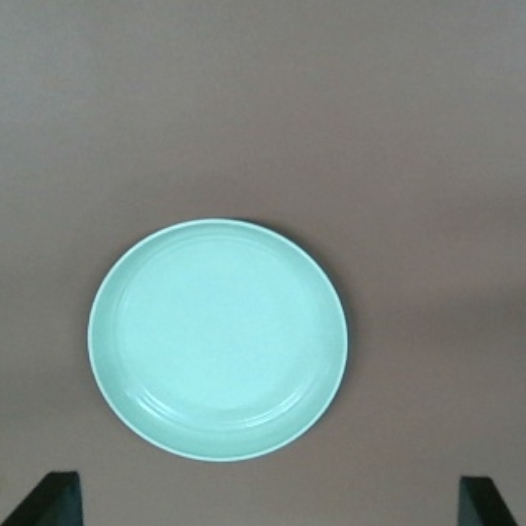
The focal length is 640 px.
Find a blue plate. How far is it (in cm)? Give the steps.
Location: (217, 336)
Opposite edges: (88, 339), (346, 339)
Size in the image = 346 - 88 = 258 px
Actual size ≈ 19.7 cm
Depth = focal length × actual size / size in the image = 640 × 19.7 / 258 = 48.9 cm
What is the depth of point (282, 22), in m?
0.460
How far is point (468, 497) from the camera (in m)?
0.138
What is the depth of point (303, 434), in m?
0.539
